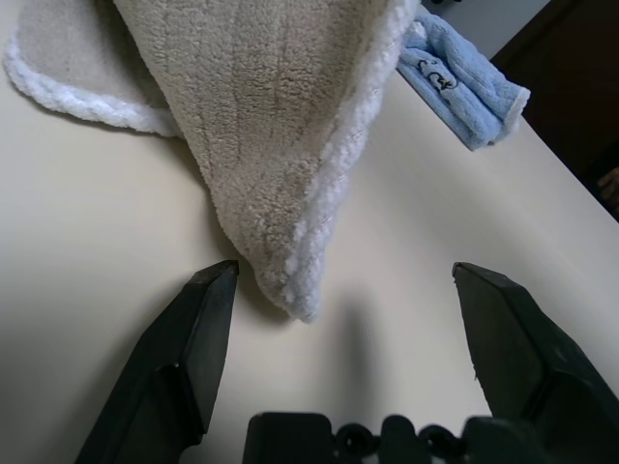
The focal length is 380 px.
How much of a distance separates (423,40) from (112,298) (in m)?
0.36

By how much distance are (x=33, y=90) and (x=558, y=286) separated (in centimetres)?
34.2

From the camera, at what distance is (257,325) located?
125mm

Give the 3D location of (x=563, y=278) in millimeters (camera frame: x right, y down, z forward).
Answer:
(209, 32, 308)

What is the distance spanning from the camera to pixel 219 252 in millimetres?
132

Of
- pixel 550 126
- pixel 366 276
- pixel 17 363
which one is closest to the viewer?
pixel 17 363

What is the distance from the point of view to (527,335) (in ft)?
0.26

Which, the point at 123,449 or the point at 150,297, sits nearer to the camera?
the point at 123,449

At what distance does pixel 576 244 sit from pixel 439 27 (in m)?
0.25

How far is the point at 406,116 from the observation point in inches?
12.20

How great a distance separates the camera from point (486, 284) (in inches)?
3.87

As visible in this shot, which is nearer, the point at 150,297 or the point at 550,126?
the point at 150,297

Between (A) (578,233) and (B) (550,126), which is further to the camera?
(B) (550,126)

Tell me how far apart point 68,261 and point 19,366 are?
1.11 inches

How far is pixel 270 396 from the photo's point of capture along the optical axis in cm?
11.5

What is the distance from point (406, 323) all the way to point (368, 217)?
0.190ft

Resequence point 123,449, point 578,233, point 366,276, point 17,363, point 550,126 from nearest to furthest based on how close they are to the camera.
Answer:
point 123,449 → point 17,363 → point 366,276 → point 578,233 → point 550,126

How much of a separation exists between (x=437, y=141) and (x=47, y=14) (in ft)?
0.89

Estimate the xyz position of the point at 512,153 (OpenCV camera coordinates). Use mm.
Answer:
(234, -99, 432)

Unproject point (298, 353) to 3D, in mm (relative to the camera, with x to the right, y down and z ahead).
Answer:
(-3, 38, 128)

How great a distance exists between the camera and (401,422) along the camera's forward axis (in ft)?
0.20

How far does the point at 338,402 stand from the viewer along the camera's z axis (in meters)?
0.13

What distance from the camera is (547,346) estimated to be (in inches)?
3.00
